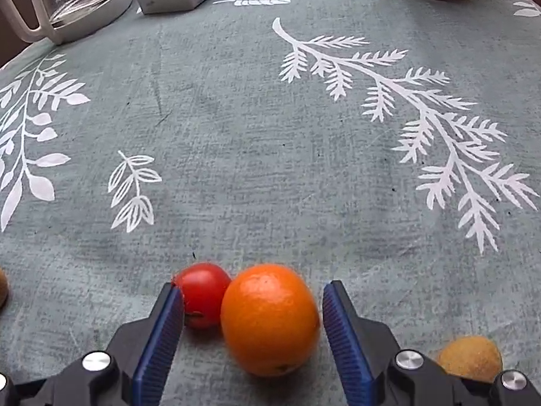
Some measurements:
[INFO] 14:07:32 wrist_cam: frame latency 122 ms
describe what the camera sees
An orange and a small red tomato-like item sit near the gripper's fingers on a grey-green tablecloth with white leaf patterns, with a brownish round item at the lower right and parts of other objects at the edges.
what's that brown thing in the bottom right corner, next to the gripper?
A round, brownish-yellow item, maybe a potato or fruit
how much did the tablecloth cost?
Can't tell from the photo
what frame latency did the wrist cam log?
The wrist cam logged a frame latency of 122 ms.
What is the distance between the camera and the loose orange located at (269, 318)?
112 millimeters.
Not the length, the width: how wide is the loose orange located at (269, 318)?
33 millimeters.
